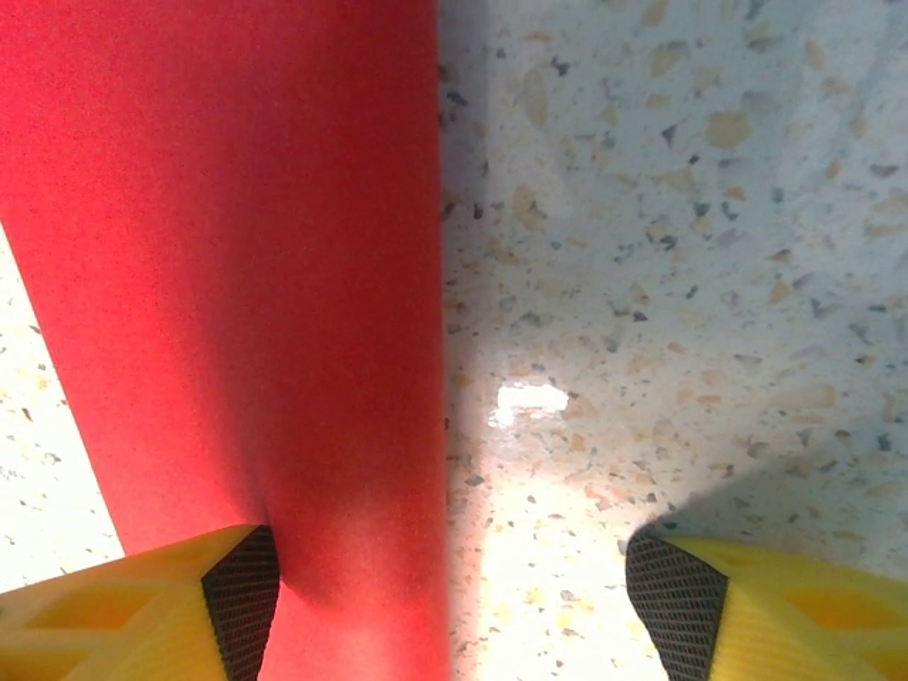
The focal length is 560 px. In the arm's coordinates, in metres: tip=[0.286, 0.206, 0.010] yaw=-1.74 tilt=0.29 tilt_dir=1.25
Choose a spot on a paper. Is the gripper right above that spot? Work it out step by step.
Paper: pixel (241, 270)
Where the gripper would land: (473, 529)
Error right in the image ~ -0.036 m
Error up in the image ~ 0.046 m
Image right, in the arm's axes = (cos(yaw), sin(yaw)) = (cos(-1.74), sin(-1.74)) = (-0.168, -0.986)
Image up, in the arm's axes = (-sin(yaw), cos(yaw)) = (0.986, -0.168)
Move = error right * image right + error up * image up = -0.036 * (-0.168, -0.986) + 0.046 * (0.986, -0.168) = (0.051, 0.028) m
Goal = tip + move = (0.286, 0.206) + (0.051, 0.028) = (0.337, 0.234) m
Distance to move = sqrt(0.051**2 + 0.028**2) = 0.058 m
Lined up (within 0.02 m)? 0.058 >= 0.02, so no
